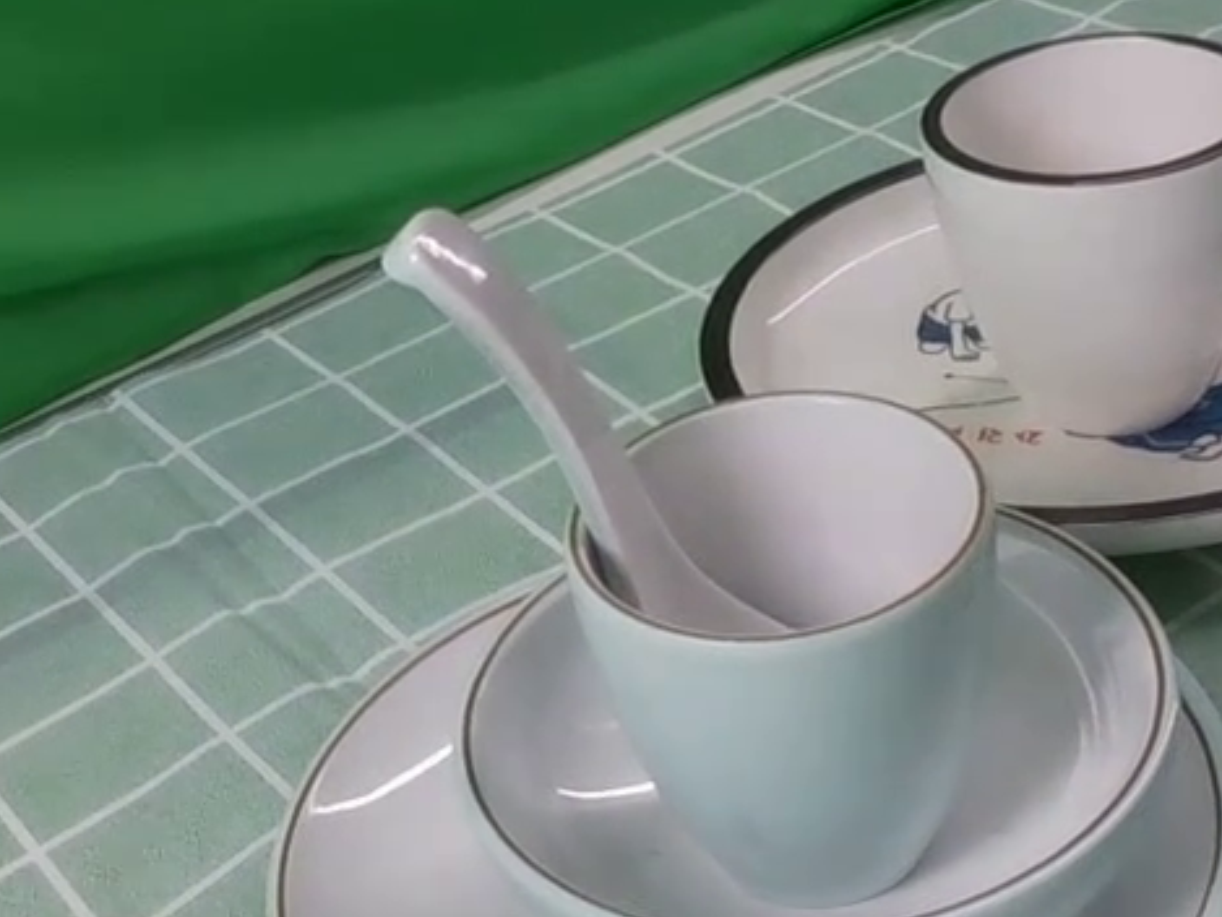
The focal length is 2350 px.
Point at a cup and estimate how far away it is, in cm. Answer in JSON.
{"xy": [1100, 139], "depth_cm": 54.5}
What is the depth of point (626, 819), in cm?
43.4
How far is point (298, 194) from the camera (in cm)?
69.4
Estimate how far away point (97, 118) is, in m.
0.659
